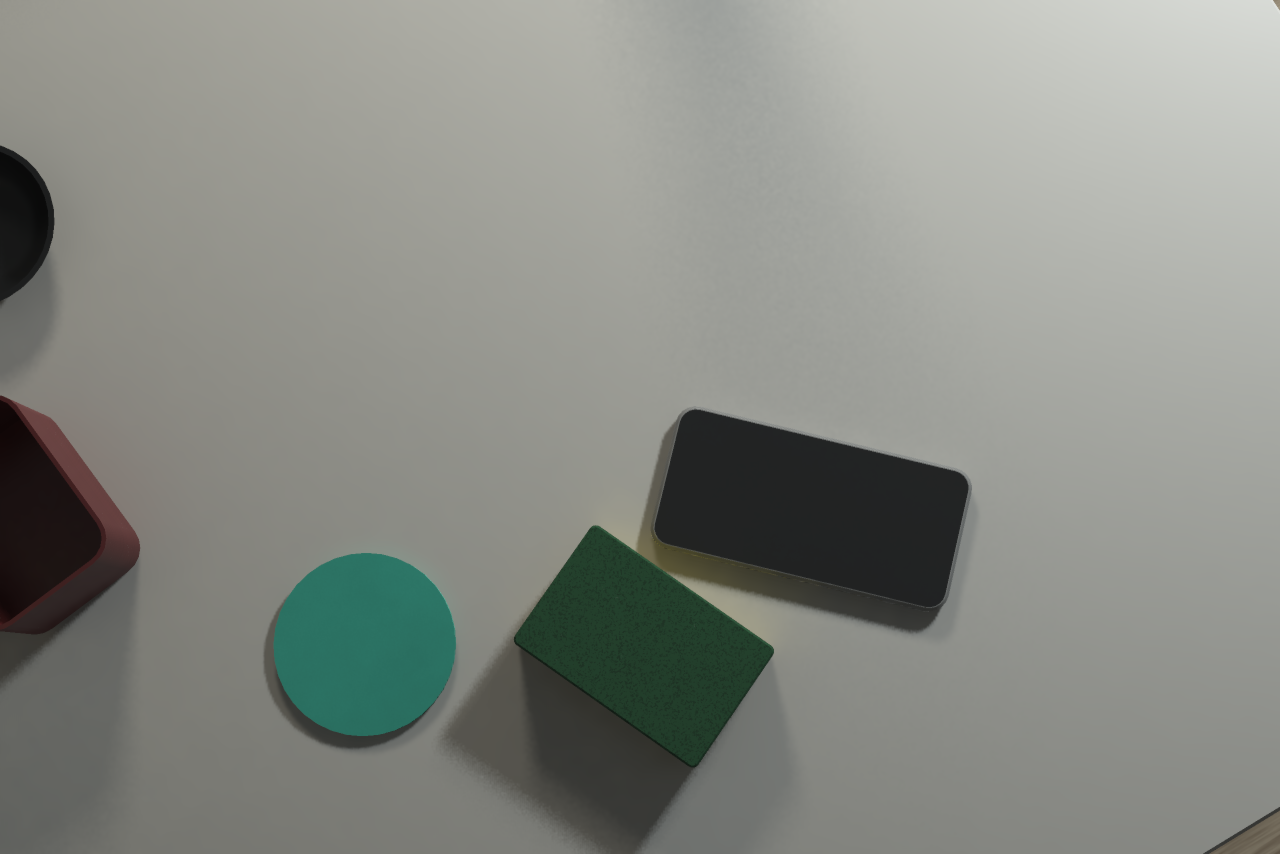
**Question:** How much distance lies between the coaster seen at 364,644 and point 535,718, point to point? Roughly is fine.
**Answer:** 9 cm.

**Question:** Could you estimate how far the phone seen at 811,508 is from the camera? Roughly is fine.
**Answer:** 94 cm.

**Question:** Say the depth of the coaster seen at 364,644. Roughly is fine.
**Answer:** 94 cm.

**Question:** How far from the camera would you say point 535,718 is? Roughly is fine.
**Answer:** 94 cm.

